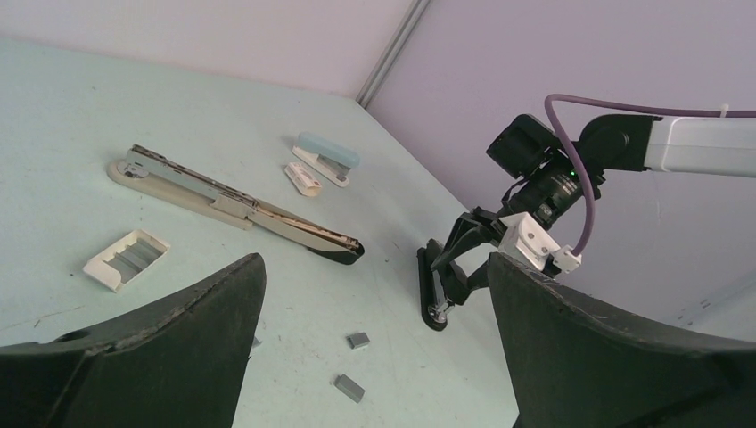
the long metal stapler at (145, 171) approach-axis distance ahead of gripper: 20.9 centimetres
the long metal stapler at (145, 171) left/right from fingers: left by 24.4 centimetres
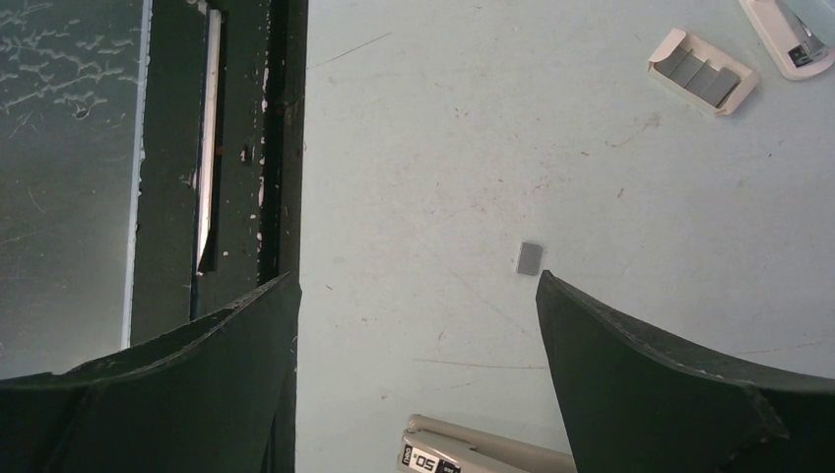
the small beige box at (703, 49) approach-axis distance ahead of gripper: 20.1 centimetres
the small beige box left/right from fingers: right by 19.7 centimetres
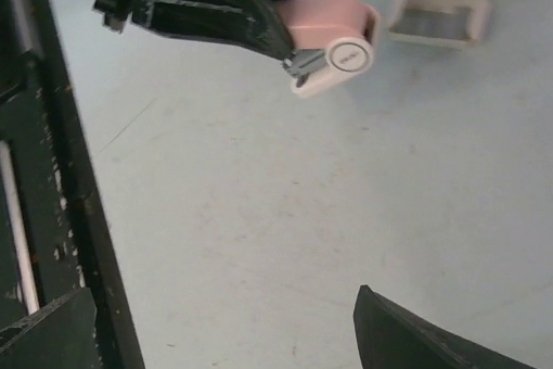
the small pink stapler approach-axis distance ahead of gripper: 16.0 centimetres
the small pink stapler left/right from fingers: right by 5.7 centimetres
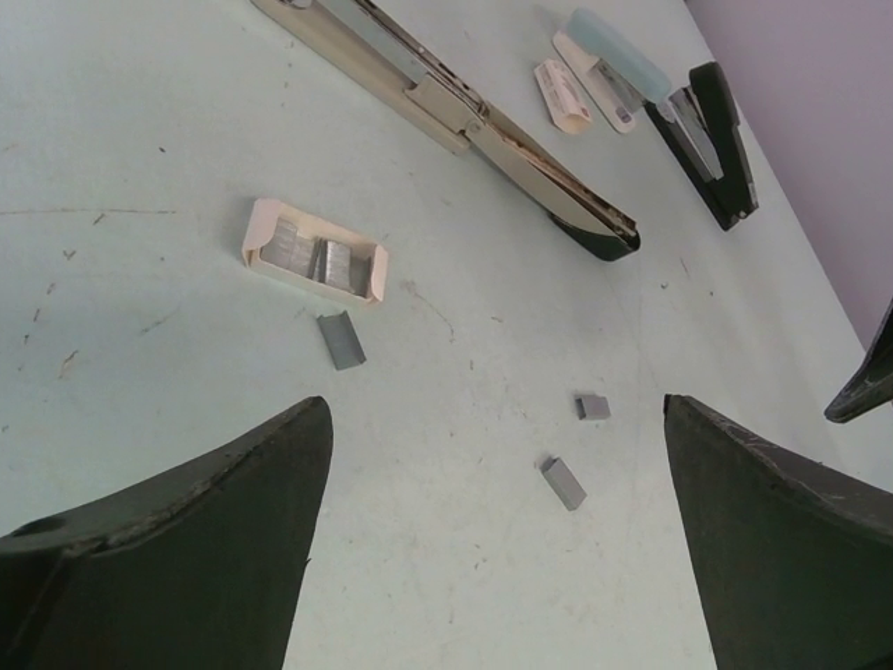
the stapler at (346, 28) approach-axis distance ahead of gripper: 26.8 centimetres
the stapler at (346, 28) left/right from fingers: left by 8.7 centimetres
